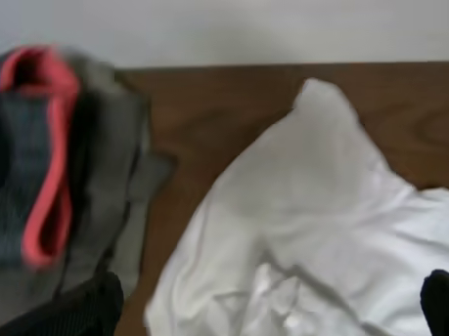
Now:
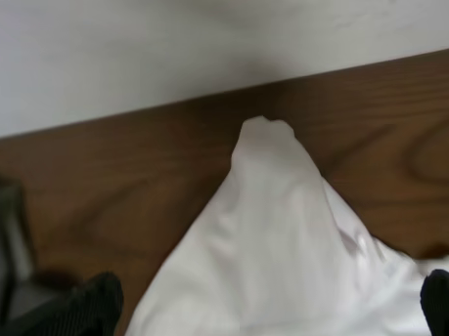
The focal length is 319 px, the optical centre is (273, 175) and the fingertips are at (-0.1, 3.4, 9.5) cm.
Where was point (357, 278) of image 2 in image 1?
[371, 189]
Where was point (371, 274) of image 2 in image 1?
[381, 189]
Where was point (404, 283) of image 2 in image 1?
[405, 200]
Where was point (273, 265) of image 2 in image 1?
[313, 171]
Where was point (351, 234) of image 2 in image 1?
[371, 162]
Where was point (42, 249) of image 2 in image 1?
[157, 138]
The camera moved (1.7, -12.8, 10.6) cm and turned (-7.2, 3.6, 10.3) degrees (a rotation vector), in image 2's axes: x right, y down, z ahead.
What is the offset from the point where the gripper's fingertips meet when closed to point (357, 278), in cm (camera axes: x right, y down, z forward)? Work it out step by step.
In image 1: (371, 189)
Lens distortion: small
Corrected for the turn = (371, 189) rotated by (7.2, -3.6, -10.3) degrees = (347, 133)
Shift in y = 133 - 278 = -145 px
Pixels from centre = 133 - 175 = -42 px
Depth = (focal length * move down - pixels from centre * move ahead) / shift = (319 * (-12.8) - (-42) * 10.6) / (-145) = (-4083.2 - (-445.2)) / (-145) = -3638 / (-145) = 25.1 cm
Right of the camera = (x - centre x) * depth / focal length = (357 - 273) * 25.1 / 319 = 6.6 cm
Down from the camera = (y - centre y) * depth / focal length = (278 - 175) * 25.1 / 319 = 8.1 cm
Offset = (right, down, depth) - fingertips = (6.6, 8.1, 25.1) - (-0.1, 3.4, 9.5) = (6.7, 4.7, 15.6) cm
Between the fingers? no
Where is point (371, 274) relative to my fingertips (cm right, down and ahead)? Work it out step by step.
In image 1: (381, 189)
Lens distortion: small
Corrected for the turn = (381, 189) rotated by (7.2, -3.6, -10.3) degrees = (357, 132)
Shift in y = 132 - 274 = -142 px
Pixels from centre = 132 - 175 = -43 px
Depth = (focal length * move down - pixels from centre * move ahead) / shift = (319 * (-12.8) - (-43) * 10.6) / (-142) = (-4083.2 - (-455.8)) / (-142) = -3627.4 / (-142) = 25.5 cm
Right of the camera = (x - centre x) * depth / focal length = (371 - 273) * 25.5 / 319 = 7.8 cm
Down from the camera = (y - centre y) * depth / focal length = (274 - 175) * 25.5 / 319 = 7.9 cm
Offset = (right, down, depth) - fingertips = (7.8, 7.9, 25.5) - (-0.1, 3.4, 9.5) = (7.9, 4.5, 16.0) cm
Between the fingers? no
